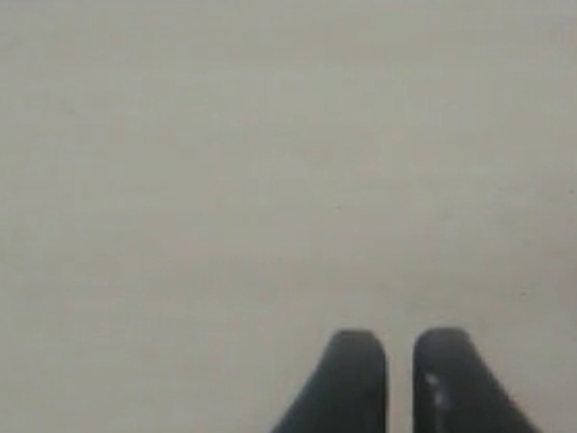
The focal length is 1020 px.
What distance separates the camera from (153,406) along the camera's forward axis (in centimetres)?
32.4

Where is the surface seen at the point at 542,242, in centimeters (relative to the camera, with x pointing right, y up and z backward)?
(9.3, -1.0, -37.1)

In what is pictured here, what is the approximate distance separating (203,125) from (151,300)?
117 millimetres

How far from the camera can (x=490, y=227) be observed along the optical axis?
0.38 m

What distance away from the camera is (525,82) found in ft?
1.53

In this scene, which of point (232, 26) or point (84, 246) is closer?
point (84, 246)

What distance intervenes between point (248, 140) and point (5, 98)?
125mm

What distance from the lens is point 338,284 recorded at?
0.36 metres

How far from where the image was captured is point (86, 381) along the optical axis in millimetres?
336

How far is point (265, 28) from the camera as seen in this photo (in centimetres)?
53.4

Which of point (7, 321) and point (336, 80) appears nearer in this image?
point (7, 321)

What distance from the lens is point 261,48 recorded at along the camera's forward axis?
516mm

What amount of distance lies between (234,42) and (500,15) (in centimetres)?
14.0

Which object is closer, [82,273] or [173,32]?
[82,273]

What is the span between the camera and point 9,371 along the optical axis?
1.129 feet

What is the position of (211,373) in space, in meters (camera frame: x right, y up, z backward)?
(-0.024, -0.050, -0.333)

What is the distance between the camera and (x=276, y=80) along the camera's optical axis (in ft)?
1.60

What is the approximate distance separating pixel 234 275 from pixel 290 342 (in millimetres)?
42

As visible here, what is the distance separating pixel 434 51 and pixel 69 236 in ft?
0.67

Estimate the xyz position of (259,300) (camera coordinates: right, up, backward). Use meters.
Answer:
(-0.010, -0.029, -0.360)

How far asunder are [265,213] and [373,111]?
0.281 ft
